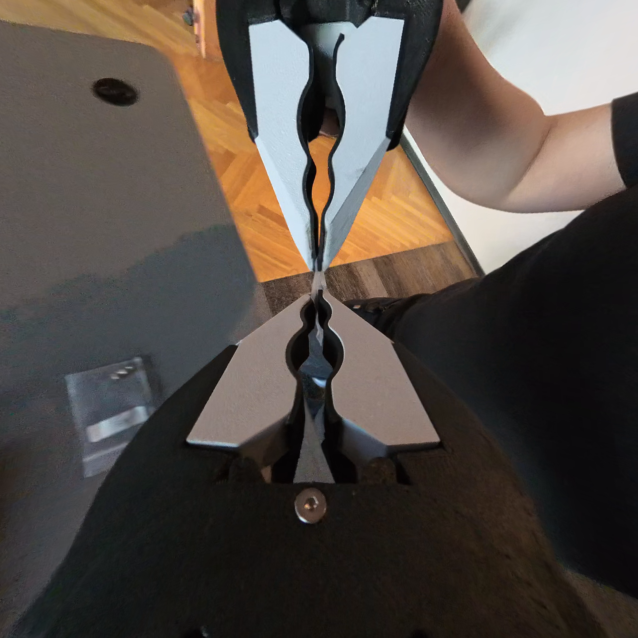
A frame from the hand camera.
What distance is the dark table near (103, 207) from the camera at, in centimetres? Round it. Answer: Looks like 22 cm.
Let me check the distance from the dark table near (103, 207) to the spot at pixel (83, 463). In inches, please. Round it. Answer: That's roughly 7 in.
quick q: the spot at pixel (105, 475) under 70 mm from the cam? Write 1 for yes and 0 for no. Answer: 0
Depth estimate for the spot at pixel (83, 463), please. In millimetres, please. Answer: 160 mm.
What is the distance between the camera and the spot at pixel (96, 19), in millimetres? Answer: Close to 1615 mm.
